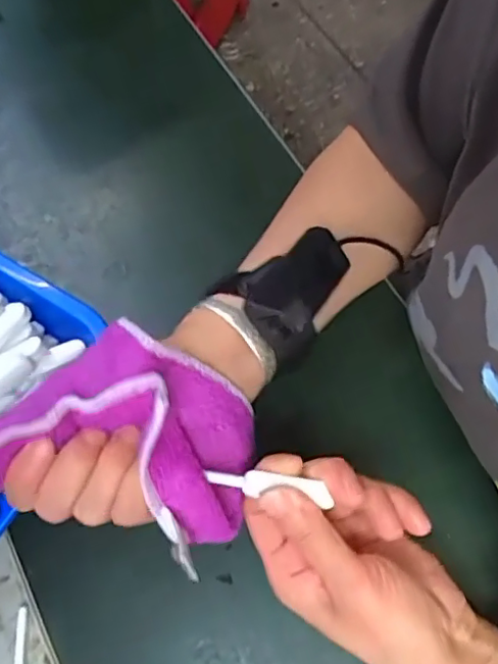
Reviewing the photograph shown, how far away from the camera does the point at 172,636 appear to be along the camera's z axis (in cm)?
35.6

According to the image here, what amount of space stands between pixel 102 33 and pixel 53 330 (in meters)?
0.300

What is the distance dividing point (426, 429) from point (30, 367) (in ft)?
0.820

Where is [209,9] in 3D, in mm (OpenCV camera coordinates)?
(-92, -750, 1408)

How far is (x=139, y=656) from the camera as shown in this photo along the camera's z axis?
353mm

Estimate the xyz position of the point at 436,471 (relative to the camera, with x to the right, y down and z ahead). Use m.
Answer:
(0.115, 0.086, 0.375)

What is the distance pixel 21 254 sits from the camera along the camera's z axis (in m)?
0.458

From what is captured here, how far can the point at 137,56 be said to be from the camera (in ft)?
1.761

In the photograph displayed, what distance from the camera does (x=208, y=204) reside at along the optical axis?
46.9 centimetres

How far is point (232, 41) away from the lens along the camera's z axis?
4.703ft

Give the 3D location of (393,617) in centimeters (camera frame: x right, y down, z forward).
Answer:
(6.5, 12.8, 27.4)

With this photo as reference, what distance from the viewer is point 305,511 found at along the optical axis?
289 millimetres

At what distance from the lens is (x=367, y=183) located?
0.382 m

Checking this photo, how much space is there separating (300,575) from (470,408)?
0.402ft

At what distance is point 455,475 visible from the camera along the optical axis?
37.2cm

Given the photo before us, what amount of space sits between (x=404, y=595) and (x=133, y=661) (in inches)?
6.76
